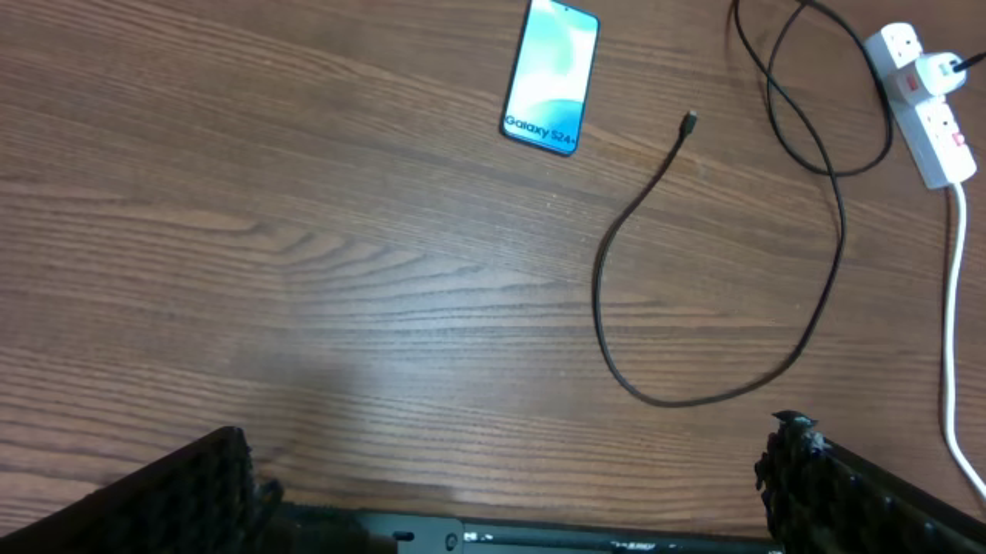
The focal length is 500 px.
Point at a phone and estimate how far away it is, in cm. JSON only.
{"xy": [549, 86], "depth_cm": 47.6}
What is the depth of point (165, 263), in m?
0.370
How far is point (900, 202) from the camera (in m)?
0.585
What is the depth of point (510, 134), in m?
0.460
